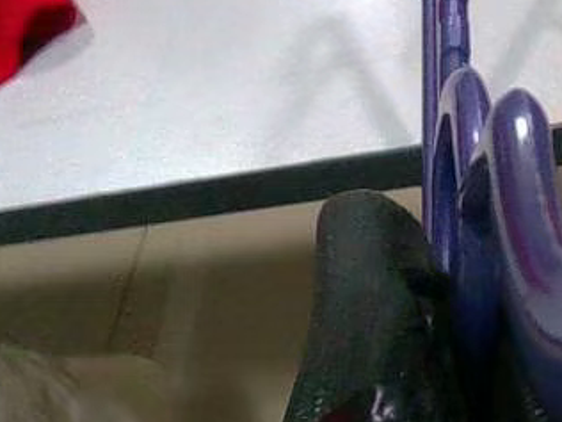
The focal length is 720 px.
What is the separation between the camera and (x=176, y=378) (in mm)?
971

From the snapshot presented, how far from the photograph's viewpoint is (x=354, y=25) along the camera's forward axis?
26.0 centimetres

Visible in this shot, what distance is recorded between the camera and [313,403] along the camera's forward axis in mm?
63

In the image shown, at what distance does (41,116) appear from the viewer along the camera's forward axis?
0.934 ft

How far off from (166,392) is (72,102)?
735 mm

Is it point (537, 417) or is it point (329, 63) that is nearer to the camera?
point (537, 417)

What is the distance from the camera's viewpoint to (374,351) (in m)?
0.063

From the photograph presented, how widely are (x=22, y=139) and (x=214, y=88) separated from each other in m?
0.073

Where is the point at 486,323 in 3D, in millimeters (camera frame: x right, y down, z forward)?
(22, 12, 75)

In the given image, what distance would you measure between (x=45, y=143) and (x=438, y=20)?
17.6cm

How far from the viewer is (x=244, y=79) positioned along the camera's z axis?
264mm

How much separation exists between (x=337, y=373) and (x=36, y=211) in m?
0.216

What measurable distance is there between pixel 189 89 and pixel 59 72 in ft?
0.196

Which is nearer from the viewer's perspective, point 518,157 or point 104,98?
point 518,157

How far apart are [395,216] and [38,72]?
24.8 cm

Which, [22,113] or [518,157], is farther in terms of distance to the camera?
[22,113]

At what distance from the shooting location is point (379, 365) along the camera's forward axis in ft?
0.204

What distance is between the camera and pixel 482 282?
0.078 m

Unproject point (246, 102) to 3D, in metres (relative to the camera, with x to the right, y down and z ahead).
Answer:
(-0.012, -0.038, 0.257)

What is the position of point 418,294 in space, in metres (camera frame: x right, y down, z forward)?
(0.013, 0.008, 0.070)

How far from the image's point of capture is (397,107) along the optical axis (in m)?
0.232
